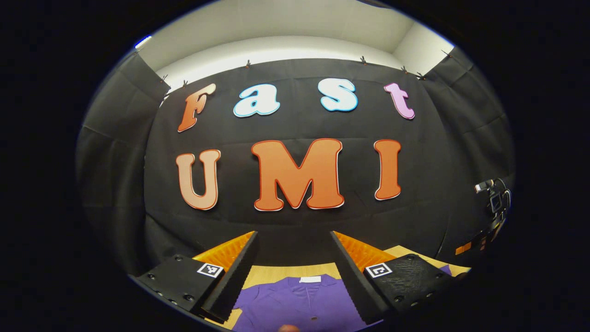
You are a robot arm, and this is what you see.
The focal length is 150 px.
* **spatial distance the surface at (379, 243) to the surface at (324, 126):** 30.4 inches
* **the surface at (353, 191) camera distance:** 24.3 inches
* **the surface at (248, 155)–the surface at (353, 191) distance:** 20.1 inches
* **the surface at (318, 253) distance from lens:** 25.3 inches
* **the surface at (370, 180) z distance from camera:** 24.2 inches
